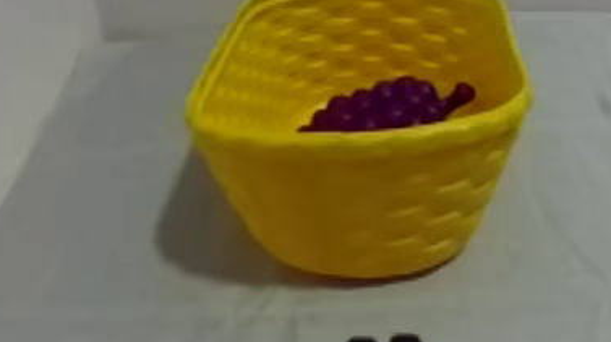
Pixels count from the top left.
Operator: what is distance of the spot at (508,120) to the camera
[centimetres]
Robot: approximately 30.8cm
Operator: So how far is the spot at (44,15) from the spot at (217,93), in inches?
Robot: approximately 12.5in
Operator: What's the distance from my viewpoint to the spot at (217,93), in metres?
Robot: approximately 0.399m
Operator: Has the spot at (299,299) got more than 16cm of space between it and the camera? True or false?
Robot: true
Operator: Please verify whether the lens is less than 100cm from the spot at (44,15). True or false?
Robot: true
